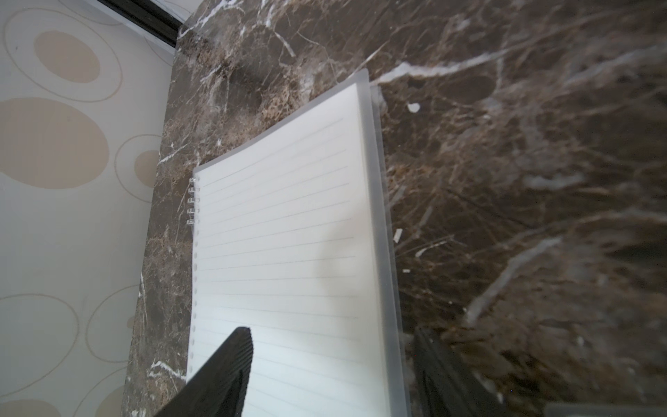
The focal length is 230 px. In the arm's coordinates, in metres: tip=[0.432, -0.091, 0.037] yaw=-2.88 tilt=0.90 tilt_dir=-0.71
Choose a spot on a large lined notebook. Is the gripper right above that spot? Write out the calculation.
Large lined notebook: at (293, 259)
Spot straight below the gripper: (357, 329)
Gap right in the image ≈ -0.044 m
Gap up in the image ≈ 0.032 m
Image right, in the arm's axes = (cos(yaw), sin(yaw)) = (cos(-2.88), sin(-2.88)) = (-0.966, -0.259)
Image up, in the arm's axes = (-sin(yaw), cos(yaw)) = (0.259, -0.966)
Move = gap right * image right + gap up * image up = -0.044 * (-0.966, -0.259) + 0.032 * (0.259, -0.966) = (0.051, -0.020) m
Goal = tip + move = (0.432, -0.091) + (0.051, -0.020) = (0.483, -0.111) m
Distance to move = sqrt(0.051^2 + (-0.020)^2) = 0.055 m
Lined up (within 0.02 m)? 0.055 >= 0.02, so no
